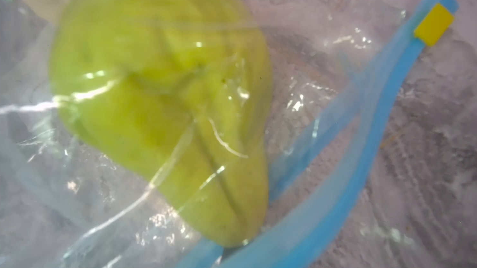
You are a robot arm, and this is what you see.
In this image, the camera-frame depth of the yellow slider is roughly 0.09 metres.
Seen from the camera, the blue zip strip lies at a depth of 0.09 metres.
